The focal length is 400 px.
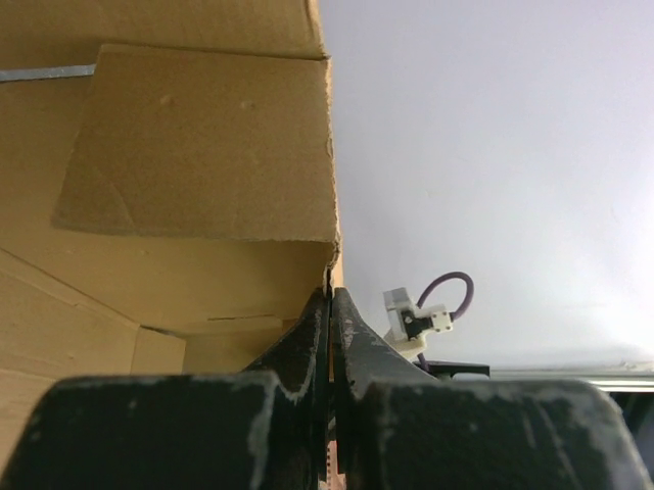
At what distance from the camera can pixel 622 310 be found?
81.8cm

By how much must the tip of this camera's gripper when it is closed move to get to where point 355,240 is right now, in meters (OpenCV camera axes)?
(0.044, -0.027, 0.613)

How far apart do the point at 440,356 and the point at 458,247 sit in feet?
0.902

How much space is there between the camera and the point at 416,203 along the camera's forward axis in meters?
0.723

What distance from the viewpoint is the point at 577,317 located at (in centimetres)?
82.8

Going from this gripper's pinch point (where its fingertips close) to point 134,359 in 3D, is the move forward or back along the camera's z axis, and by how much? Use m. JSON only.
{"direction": "forward", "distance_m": 0.144}

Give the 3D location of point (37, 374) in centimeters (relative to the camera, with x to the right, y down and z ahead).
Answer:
(-15.9, 7.0, 21.1)

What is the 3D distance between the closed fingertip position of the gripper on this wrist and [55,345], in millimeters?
178

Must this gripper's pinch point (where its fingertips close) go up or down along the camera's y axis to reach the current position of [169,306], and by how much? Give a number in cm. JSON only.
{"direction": "down", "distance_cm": 2.5}

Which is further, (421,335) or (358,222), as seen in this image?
(358,222)

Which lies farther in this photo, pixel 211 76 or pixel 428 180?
pixel 428 180

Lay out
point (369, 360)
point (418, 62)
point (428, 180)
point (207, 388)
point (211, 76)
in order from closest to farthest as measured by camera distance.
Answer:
point (207, 388) < point (369, 360) < point (211, 76) < point (418, 62) < point (428, 180)

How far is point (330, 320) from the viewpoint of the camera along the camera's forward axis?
11.2 centimetres

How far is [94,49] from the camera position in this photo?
0.114 meters

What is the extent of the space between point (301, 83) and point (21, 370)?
20.9 cm

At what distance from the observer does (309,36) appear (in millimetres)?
112

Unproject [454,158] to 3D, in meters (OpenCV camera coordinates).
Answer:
(0.207, -0.147, 0.681)

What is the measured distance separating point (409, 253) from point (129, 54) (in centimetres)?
69.4

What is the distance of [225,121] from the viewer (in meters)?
0.108

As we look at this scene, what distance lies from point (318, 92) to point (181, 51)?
0.138 ft

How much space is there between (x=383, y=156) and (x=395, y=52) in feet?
0.536

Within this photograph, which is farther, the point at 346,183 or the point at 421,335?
the point at 346,183

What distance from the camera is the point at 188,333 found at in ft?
1.093

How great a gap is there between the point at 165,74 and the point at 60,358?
0.643 ft

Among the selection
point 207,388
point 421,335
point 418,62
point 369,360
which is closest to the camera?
point 207,388

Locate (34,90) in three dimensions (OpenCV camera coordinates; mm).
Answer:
(-96, -50, 127)

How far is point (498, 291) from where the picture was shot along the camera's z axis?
2.644ft
